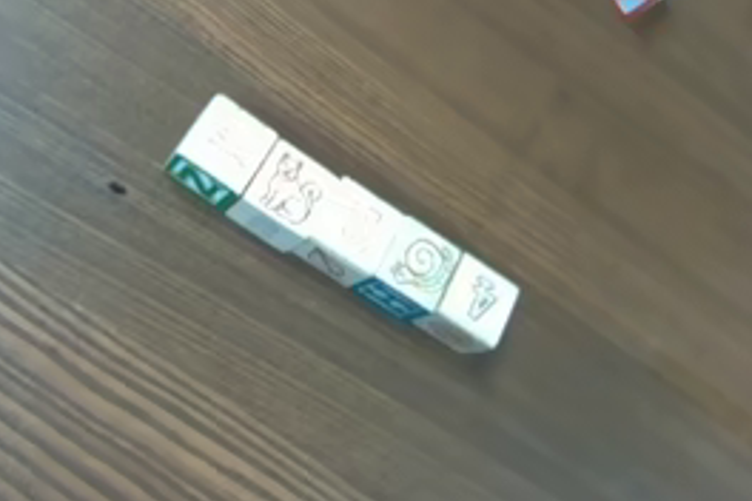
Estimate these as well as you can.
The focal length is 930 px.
[request] Guess how far the green-marked cube at (217, 155) is from the lens. Give it in cm. A rough figure will do. Leave out the unit.
[reply] 35
[request] Looking at the green-marked cube at (217, 155), how wide is it (cm)? A rough figure will do. Leave out the unit.
[reply] 3
